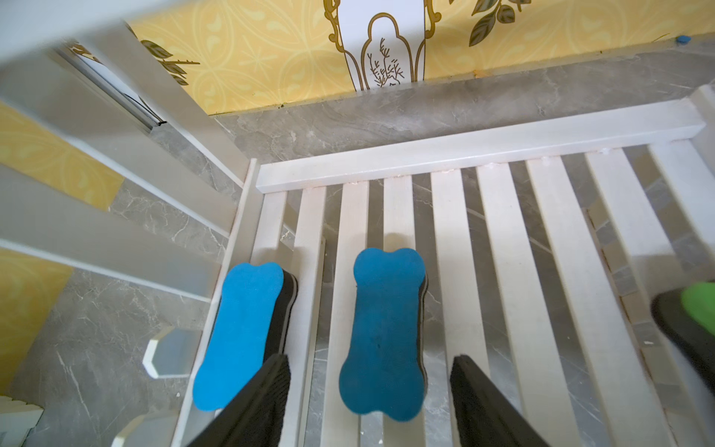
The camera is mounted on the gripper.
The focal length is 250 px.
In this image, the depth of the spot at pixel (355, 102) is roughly 0.423 m.
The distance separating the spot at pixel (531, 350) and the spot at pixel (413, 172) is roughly 0.115 m.
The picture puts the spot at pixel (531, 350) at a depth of 0.119 m.
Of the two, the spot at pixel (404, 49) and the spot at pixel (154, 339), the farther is the spot at pixel (404, 49).
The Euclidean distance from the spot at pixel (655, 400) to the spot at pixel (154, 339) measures 0.225 m.
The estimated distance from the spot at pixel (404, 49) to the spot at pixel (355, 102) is 0.106 m.
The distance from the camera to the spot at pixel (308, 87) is 0.461 m.
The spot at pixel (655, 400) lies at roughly 0.104 m from the camera.
